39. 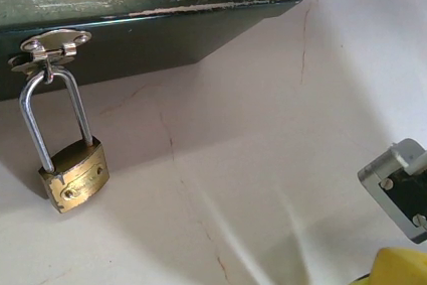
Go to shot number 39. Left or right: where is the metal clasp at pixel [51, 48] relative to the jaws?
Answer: The metal clasp at pixel [51, 48]? left.
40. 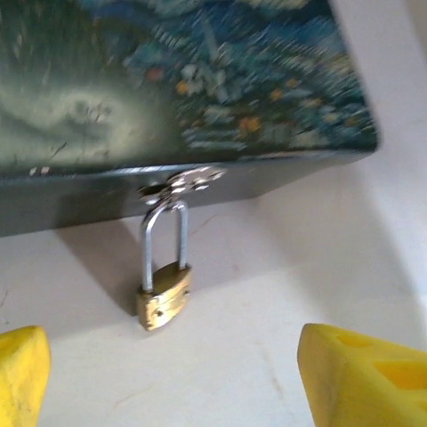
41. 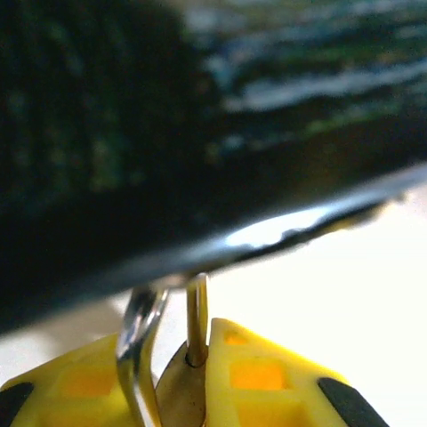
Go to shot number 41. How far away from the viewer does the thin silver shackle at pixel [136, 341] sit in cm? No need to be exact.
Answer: Roughly 8 centimeters.
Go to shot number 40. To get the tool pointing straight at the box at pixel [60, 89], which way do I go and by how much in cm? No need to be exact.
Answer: Approximately 3 centimeters left and 6 centimeters up.
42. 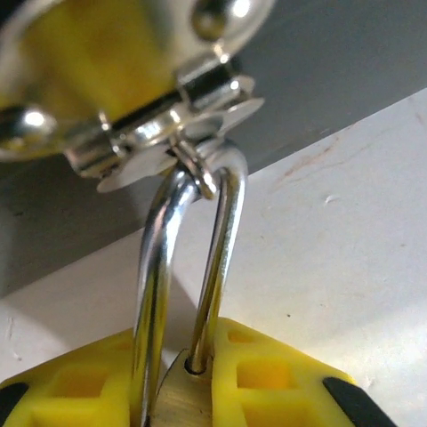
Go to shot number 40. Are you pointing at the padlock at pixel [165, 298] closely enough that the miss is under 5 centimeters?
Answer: yes
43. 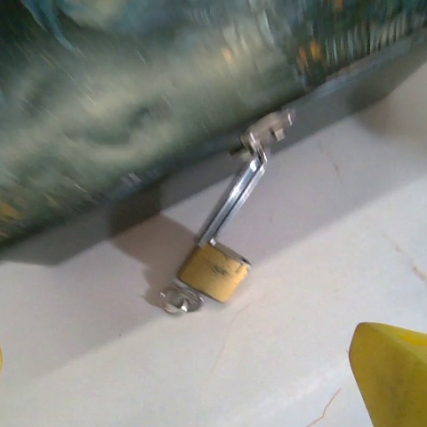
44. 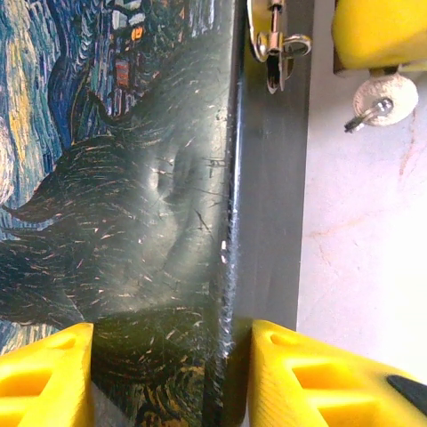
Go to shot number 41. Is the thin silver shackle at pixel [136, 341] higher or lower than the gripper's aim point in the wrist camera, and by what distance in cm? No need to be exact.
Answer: You need 1 centimeter up.
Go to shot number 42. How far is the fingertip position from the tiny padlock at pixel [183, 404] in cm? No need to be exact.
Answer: Approximately 2 centimeters.
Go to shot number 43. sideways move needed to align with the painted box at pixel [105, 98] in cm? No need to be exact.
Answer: Probably 2 centimeters left.
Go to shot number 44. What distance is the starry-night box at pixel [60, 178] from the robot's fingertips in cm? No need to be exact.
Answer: Close to 5 centimeters.
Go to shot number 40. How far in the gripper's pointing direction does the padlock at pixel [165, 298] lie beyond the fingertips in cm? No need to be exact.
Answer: Around 6 centimeters forward.
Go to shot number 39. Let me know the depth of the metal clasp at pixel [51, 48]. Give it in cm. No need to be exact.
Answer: 13 centimeters or so.
